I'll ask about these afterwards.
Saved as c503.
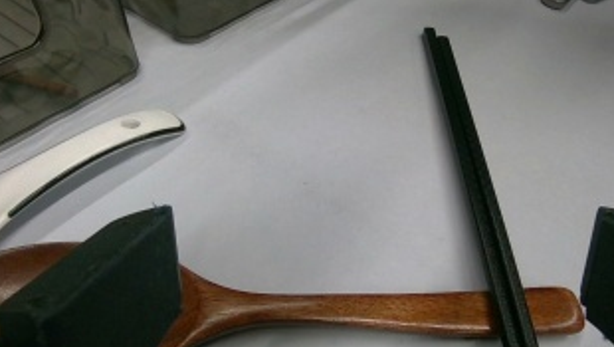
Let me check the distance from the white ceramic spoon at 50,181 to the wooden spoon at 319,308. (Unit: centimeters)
9.9 cm

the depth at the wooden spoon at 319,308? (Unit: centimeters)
12.7 cm

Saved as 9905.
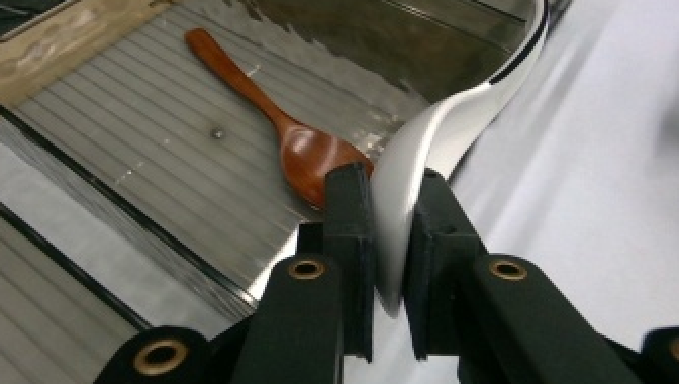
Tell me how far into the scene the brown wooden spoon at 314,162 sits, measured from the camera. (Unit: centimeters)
23.2 cm

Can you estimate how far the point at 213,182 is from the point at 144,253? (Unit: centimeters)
5.0 cm

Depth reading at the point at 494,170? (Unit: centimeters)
25.1 cm

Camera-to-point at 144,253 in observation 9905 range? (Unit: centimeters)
21.3 cm

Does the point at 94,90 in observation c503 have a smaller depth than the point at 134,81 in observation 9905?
yes

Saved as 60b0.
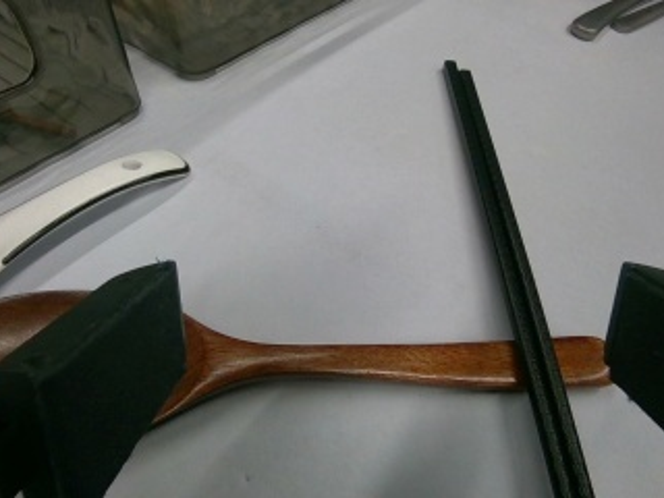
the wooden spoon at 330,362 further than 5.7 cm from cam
yes

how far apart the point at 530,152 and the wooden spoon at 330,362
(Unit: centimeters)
14.1 cm

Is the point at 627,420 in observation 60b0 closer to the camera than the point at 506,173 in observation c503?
yes

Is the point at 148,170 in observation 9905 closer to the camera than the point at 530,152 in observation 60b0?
no

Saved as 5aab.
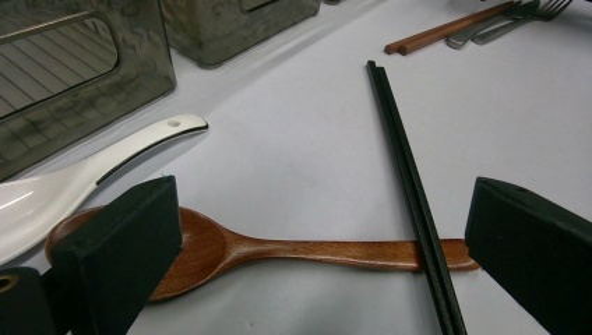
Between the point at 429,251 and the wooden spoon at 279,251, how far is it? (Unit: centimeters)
7.0 cm

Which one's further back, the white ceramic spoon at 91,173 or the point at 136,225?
the white ceramic spoon at 91,173

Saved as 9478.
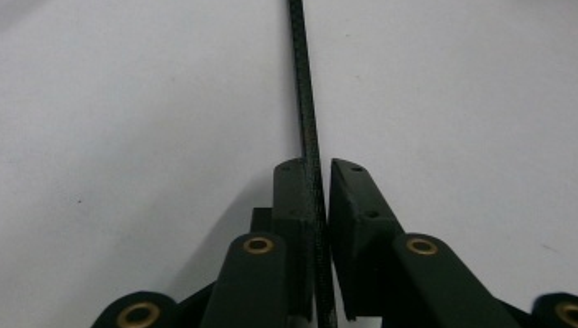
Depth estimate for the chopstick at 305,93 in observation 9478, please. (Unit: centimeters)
13.0 cm

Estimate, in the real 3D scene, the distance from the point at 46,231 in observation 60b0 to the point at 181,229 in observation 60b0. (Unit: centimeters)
4.0 cm

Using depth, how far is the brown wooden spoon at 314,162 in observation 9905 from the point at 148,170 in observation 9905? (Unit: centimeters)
9.2 cm

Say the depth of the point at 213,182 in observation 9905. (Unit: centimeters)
23.9 cm

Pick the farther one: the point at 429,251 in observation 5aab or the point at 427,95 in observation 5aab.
the point at 427,95 in observation 5aab

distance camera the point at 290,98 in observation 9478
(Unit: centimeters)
13.3 cm

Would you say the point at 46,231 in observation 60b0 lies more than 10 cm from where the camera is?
yes

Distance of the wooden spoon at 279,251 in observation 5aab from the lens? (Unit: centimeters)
13.3 cm

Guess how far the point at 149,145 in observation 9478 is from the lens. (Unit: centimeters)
11.7 cm

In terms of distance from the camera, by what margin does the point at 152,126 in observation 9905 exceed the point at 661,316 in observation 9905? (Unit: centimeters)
4.5 cm

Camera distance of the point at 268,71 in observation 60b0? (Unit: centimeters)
22.4 cm

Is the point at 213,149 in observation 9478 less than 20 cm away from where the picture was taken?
yes

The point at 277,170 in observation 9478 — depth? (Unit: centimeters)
9.5 cm

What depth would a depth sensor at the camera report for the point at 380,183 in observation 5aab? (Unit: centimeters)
17.7 cm

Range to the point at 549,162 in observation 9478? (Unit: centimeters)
13.8 cm

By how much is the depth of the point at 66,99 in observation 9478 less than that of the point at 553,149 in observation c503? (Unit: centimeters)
7.0 cm

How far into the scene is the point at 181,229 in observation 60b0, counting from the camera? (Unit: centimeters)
16.2 cm

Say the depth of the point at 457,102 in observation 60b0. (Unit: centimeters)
21.2 cm

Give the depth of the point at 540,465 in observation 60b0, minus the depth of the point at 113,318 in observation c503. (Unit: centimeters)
5.4 cm

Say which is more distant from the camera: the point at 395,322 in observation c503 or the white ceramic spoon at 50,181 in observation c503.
the white ceramic spoon at 50,181 in observation c503

